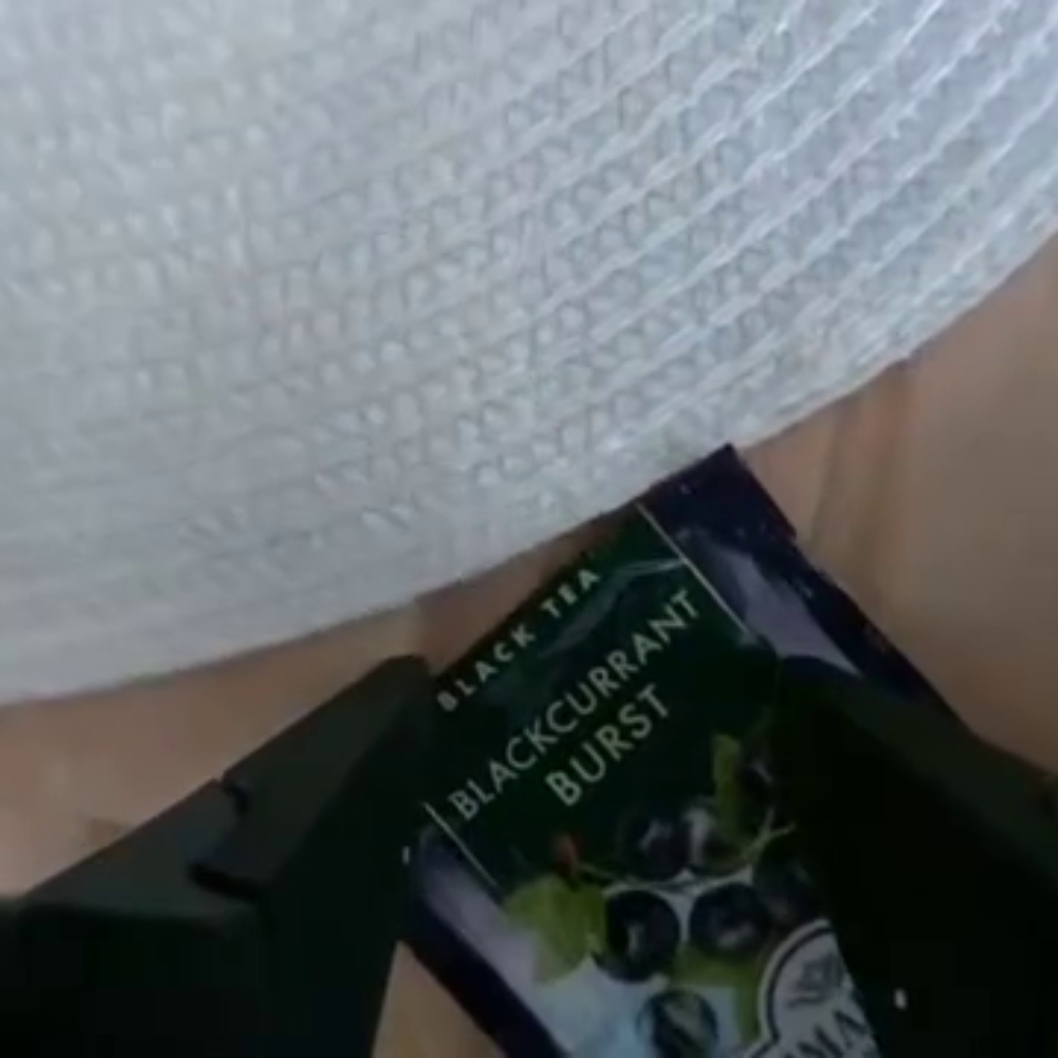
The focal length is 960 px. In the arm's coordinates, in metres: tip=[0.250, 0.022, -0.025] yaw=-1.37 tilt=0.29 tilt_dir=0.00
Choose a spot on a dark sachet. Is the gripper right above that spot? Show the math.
Dark sachet: pixel (621, 936)
Spot straight below the gripper: (615, 693)
Error right in the image ≈ 0.000 m
Error up in the image ≈ -0.022 m
Image right, in the arm's axes = (cos(yaw), sin(yaw)) = (cos(-1.37), sin(-1.37)) = (0.199, -0.980)
Image up, in the arm's axes = (-sin(yaw), cos(yaw)) = (0.980, 0.199)
Move = error right · image right + error up · image up = 0.000 · (0.199, -0.980) + (-0.022) · (0.980, 0.199) = (-0.022, -0.004) m
Target = tip + move = (0.250, 0.022) + (-0.022, -0.004) = (0.228, 0.018) m
Length of the move = √((-0.022)² + (-0.004)²) = 0.022 m
Lined up (within 0.02 m)? 0.022 ≥ 0.02, so no
